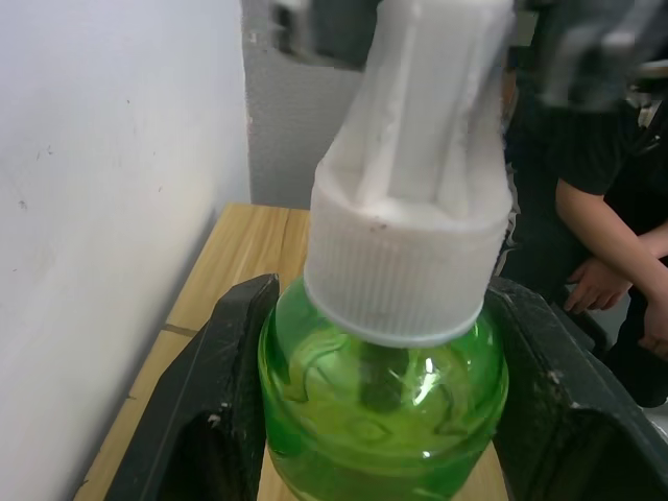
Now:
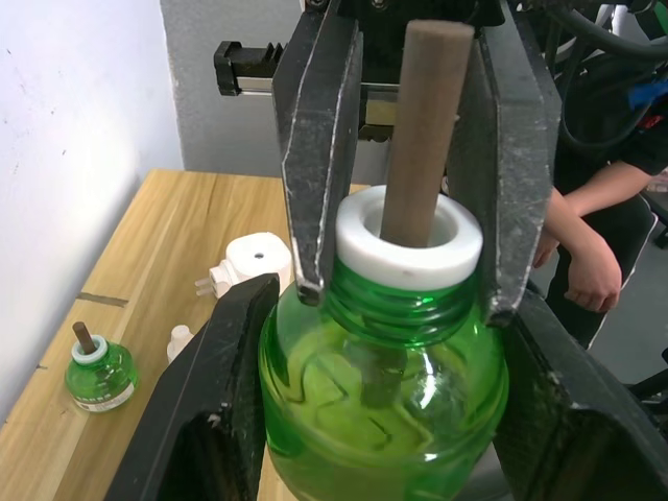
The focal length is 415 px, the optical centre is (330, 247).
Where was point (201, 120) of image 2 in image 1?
[271, 155]
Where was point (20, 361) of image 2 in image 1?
[112, 390]
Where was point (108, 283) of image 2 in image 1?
[190, 315]
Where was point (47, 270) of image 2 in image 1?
[138, 301]
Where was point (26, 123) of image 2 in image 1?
[134, 164]
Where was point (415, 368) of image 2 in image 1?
moved
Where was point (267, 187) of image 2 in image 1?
hidden
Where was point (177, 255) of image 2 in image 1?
hidden
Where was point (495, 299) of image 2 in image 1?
moved
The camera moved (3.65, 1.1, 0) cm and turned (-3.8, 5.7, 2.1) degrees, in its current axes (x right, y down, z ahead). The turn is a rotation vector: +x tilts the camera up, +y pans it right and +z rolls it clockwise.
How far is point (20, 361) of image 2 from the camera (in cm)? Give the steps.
In image 1: (112, 390)
Lens distortion: small
Without the rotation = (112, 390) rotated by (3.8, -5.7, -2.1) degrees = (67, 376)
Disparity in x = 67 - 20 = 47 px
Pixels from centre = 67 - 330 = -263 px
Depth = (focal length * move right - pixels from centre * move ahead) / disparity = (415 * 3.65 - (-263) * 0) / 47 = (1514.75 - 0) / 47 = 1514.75 / 47 = 32.2 cm
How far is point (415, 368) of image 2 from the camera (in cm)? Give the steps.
In image 1: it moved, so can't triangulate
Depth ~ 6.3 cm
